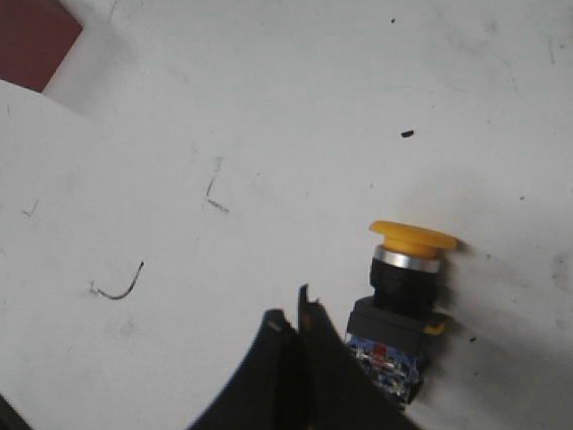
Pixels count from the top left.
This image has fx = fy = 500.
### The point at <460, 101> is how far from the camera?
23.9 cm

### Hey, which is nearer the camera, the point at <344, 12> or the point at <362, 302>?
the point at <362, 302>

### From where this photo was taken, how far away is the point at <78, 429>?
32.8 cm

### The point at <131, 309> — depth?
31.7 cm

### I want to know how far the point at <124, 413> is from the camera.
31.2 cm

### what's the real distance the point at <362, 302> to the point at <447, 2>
15.2 cm

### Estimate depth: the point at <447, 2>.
24.6 cm

